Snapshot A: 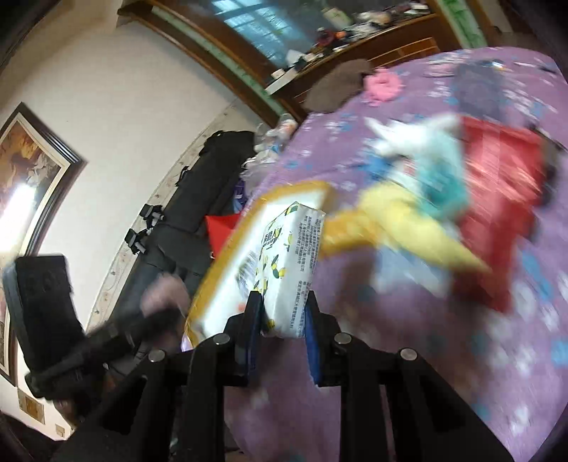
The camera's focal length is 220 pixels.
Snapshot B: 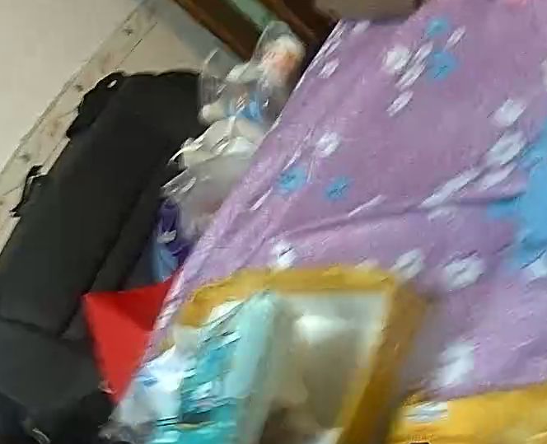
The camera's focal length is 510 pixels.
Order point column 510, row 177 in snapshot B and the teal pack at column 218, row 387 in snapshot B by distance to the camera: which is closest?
teal pack at column 218, row 387 in snapshot B
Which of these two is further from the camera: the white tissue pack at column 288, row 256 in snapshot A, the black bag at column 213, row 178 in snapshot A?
black bag
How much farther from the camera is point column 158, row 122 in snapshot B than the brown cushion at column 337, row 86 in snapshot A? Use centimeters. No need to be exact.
86
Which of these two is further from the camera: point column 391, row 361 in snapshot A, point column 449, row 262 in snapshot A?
point column 449, row 262 in snapshot A
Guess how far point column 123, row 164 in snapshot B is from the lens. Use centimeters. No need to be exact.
128
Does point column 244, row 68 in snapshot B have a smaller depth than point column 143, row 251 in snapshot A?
No
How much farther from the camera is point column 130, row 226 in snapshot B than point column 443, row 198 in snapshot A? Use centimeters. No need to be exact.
109
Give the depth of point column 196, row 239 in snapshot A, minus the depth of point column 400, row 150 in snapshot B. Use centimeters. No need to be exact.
82
